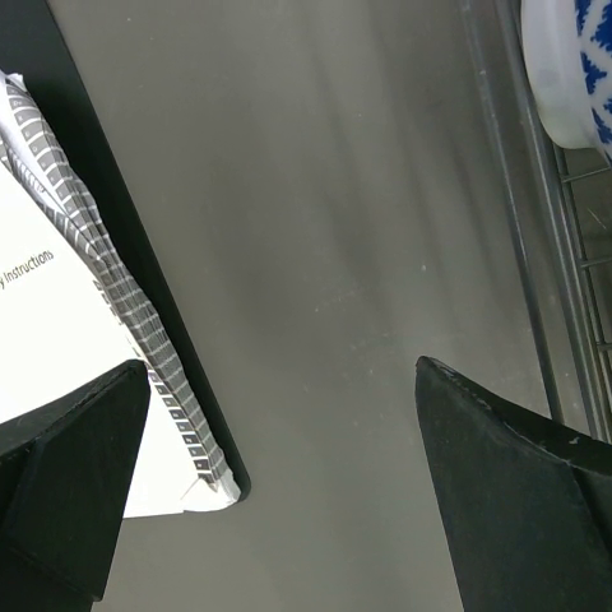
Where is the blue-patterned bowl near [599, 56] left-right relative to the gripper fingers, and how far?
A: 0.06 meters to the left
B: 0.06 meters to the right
B: 0.06 meters to the right
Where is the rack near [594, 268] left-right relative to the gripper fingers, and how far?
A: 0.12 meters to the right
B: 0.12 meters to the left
A: 0.12 meters to the right
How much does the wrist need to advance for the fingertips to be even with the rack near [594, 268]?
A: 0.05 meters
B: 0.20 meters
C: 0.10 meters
A: 0.05 meters
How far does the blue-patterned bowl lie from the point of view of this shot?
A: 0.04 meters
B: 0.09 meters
B: 0.09 meters
